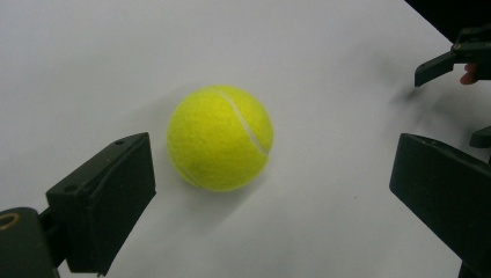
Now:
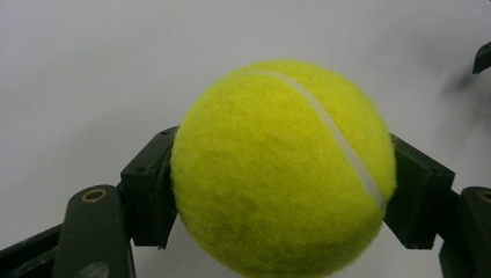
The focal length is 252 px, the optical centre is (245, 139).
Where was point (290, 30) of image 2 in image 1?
[272, 43]
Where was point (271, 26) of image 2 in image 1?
[257, 38]
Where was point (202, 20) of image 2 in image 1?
[202, 29]
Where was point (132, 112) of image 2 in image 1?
[145, 95]
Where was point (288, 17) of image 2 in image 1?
[272, 32]
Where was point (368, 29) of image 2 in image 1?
[337, 46]
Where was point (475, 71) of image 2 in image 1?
[416, 84]
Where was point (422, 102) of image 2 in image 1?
[376, 107]
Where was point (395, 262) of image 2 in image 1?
[343, 223]
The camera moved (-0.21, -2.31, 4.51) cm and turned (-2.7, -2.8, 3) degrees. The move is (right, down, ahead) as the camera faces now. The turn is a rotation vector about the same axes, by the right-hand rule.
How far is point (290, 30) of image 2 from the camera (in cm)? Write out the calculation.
Match in image 1: (272, 43)
Lens distortion: small
Without the rotation = (272, 43) rotated by (2.7, 2.8, -3) degrees = (280, 27)
Disparity in x = 280 - 290 = -10 px
Pixels from centre = 280 - 245 = 35 px
Depth = (focal length * move right - pixels from centre * move ahead) / disparity = (252 * (-0.21) - 35 * 4.51) / (-10) = (-52.92 - 157.85) / (-10) = -210.77 / (-10) = 21.1 cm
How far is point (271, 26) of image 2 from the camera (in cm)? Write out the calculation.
Match in image 1: (257, 38)
Lens distortion: small
Without the rotation = (257, 38) rotated by (2.7, 2.8, -3) degrees = (264, 23)
Disparity in x = 264 - 271 = -7 px, too small to triangulate
Estimated depth: about 21.0 cm
